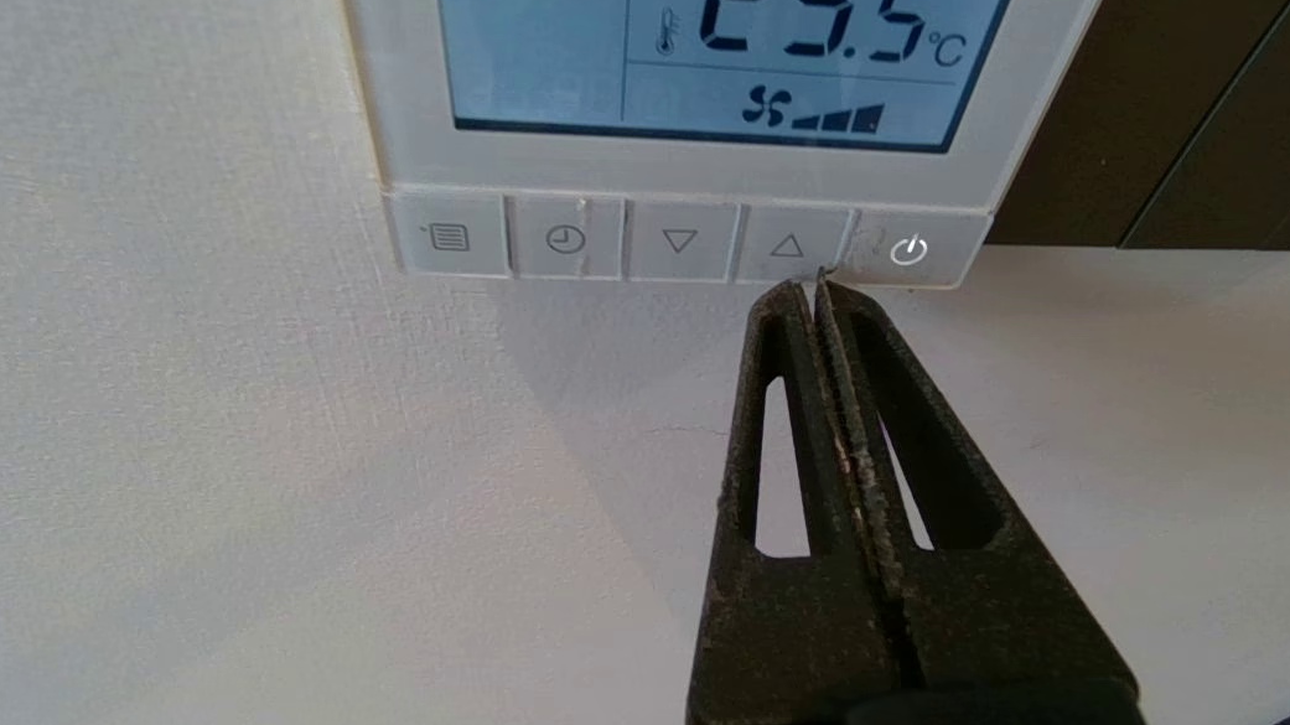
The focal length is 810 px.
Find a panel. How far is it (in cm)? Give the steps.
Location: (693, 160)
Opposite edges: (363, 91), (1055, 91)
Size in pixels = 1055 − 363 = 692 px
Real size ≈ 7.8 cm
Distance = focal length × real size / size in pixels = 810 × 7.8 / 692 = 9.1 cm
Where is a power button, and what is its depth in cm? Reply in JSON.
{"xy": [911, 250], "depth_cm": 10.9}
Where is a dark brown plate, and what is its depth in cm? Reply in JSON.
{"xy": [1213, 70], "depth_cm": 10.4}
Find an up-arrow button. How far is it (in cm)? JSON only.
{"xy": [786, 247], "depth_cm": 10.7}
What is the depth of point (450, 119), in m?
0.088
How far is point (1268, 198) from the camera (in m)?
0.124
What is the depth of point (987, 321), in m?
0.155
